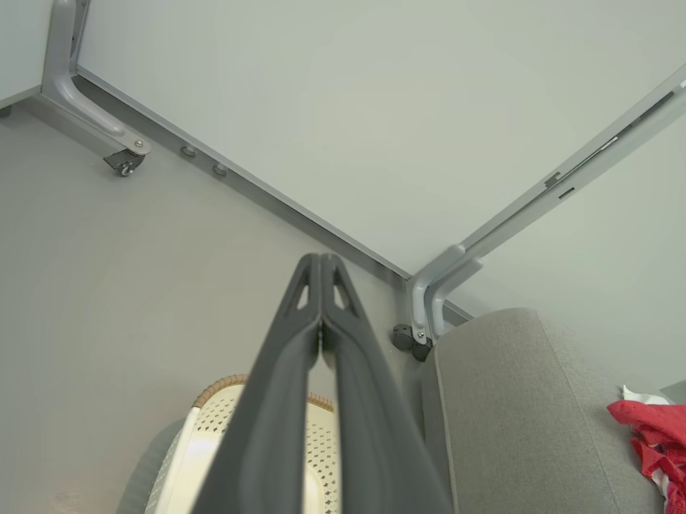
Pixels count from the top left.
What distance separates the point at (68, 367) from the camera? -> Close to 434 millimeters.
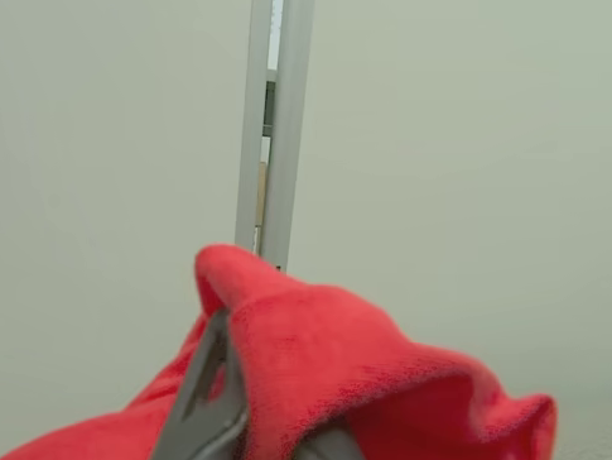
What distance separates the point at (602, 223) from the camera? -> Close to 1222 millimeters.
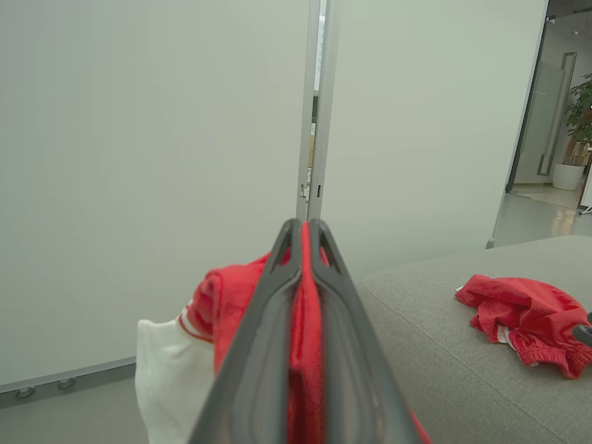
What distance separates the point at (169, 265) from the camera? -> Close to 730 millimeters.
